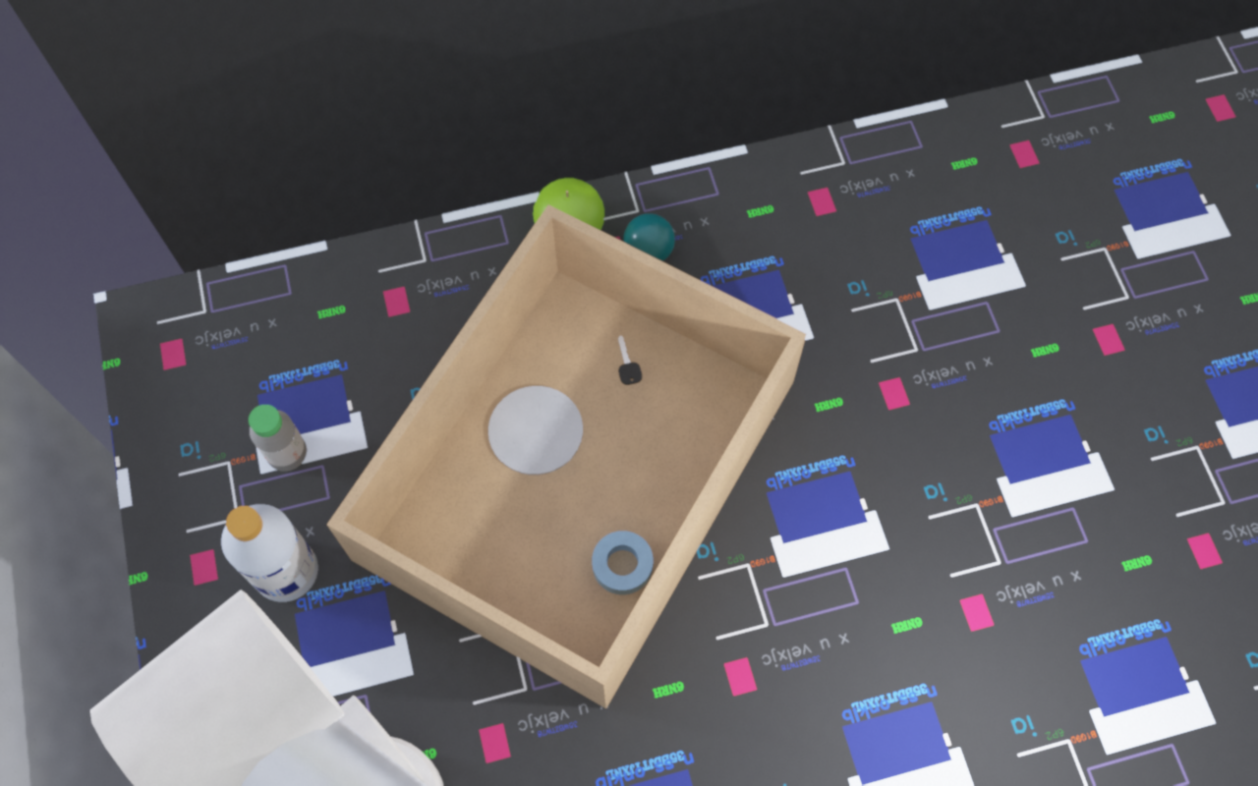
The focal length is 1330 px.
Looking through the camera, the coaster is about 1.40 metres away.
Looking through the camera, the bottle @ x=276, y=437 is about 1.33 metres away.
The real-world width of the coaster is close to 0.10 metres.
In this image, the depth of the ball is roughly 1.44 metres.
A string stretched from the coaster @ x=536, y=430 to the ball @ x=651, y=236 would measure 0.25 metres.
